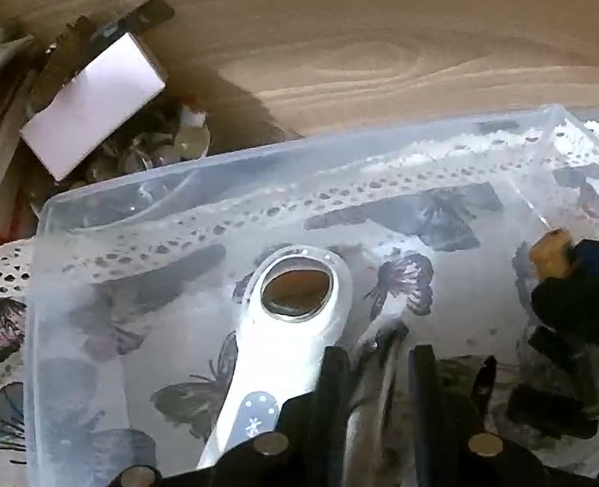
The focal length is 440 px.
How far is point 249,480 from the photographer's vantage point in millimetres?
71

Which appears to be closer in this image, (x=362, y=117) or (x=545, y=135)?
(x=545, y=135)

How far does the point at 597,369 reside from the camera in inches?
5.69

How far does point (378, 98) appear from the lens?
1.031 ft

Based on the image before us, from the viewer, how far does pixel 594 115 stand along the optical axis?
30.6 cm

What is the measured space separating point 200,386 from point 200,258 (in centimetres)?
6.8

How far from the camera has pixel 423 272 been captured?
0.722 ft

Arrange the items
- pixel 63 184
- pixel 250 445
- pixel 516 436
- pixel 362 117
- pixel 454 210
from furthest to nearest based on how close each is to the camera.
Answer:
1. pixel 362 117
2. pixel 454 210
3. pixel 63 184
4. pixel 516 436
5. pixel 250 445

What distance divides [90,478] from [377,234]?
0.615ft

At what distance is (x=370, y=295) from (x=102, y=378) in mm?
134

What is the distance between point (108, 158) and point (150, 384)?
11.0cm

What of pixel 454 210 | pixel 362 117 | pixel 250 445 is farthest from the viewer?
pixel 362 117

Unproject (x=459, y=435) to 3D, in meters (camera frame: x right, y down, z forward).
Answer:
(0.031, 0.039, 0.079)

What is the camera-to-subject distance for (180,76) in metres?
0.261

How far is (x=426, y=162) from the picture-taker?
0.264 meters

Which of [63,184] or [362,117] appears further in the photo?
[362,117]

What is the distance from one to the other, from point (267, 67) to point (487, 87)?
7.41 inches

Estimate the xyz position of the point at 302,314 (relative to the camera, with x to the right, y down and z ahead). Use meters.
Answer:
(0.001, 0.026, 0.161)

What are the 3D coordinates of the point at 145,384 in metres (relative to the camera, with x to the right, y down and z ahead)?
(-0.070, 0.061, 0.180)

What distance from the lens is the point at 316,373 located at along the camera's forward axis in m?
0.156

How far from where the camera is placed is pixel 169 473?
154mm

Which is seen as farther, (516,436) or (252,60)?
(252,60)

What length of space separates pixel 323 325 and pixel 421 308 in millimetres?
68
